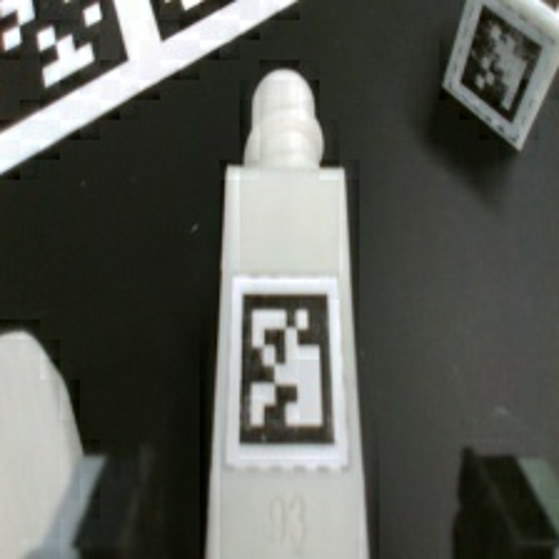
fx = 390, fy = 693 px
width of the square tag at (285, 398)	2.3 cm
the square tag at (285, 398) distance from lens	8.2 cm
